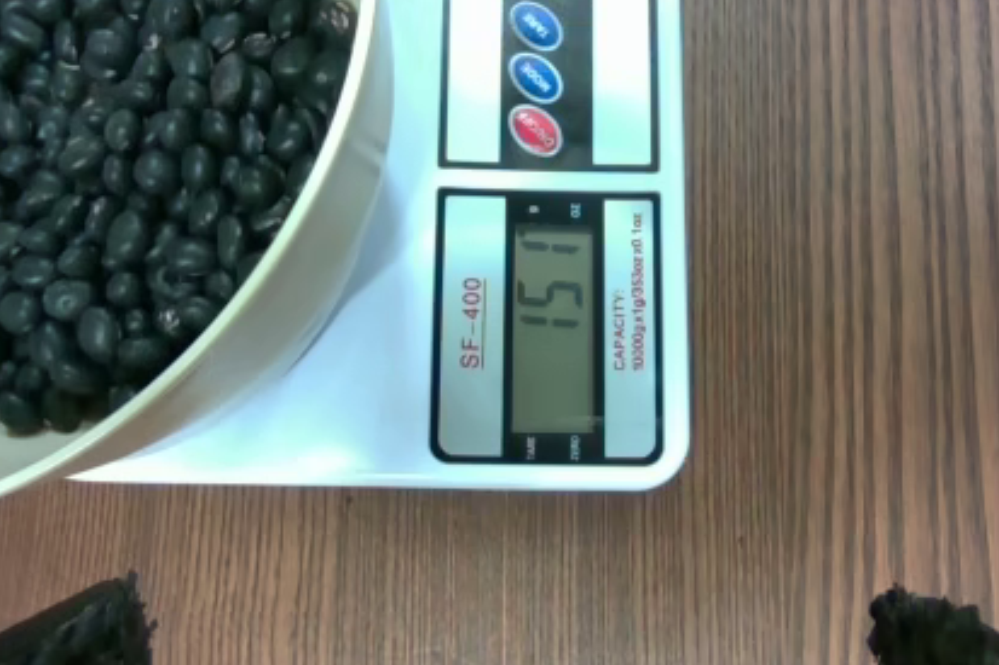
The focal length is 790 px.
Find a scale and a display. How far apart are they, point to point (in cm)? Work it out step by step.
Scale: at (489, 376), depth ≈ 19.0 cm
Display: at (555, 250), depth ≈ 19.5 cm
Offset across the image ≈ 3.5 cm
Depth offset = 19.5 - 19.0 = 0.5 cm
Total distance = sqrt(offset across the image^2 + depth offset^2) = sqrt(3.5^2 + 0.5^2) = 3.5 cm
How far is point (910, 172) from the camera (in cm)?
21.0
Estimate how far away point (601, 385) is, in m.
0.190
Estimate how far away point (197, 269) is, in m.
0.161
